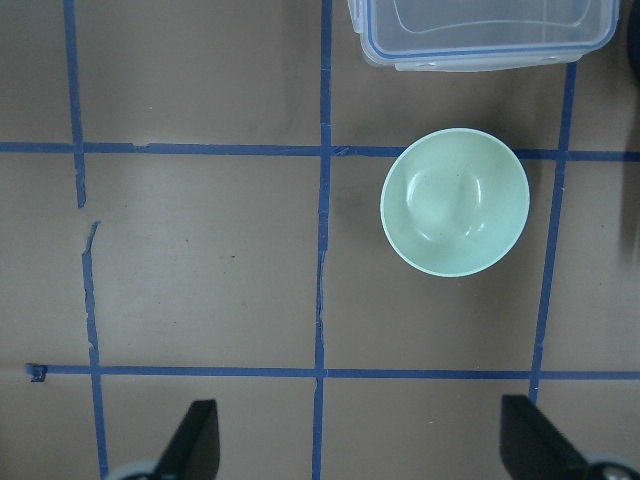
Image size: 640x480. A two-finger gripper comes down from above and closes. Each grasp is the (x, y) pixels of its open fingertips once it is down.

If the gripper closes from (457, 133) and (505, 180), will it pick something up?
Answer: No

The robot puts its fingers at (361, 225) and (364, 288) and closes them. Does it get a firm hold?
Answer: No

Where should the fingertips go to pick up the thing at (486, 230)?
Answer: [[457, 176], [482, 124]]

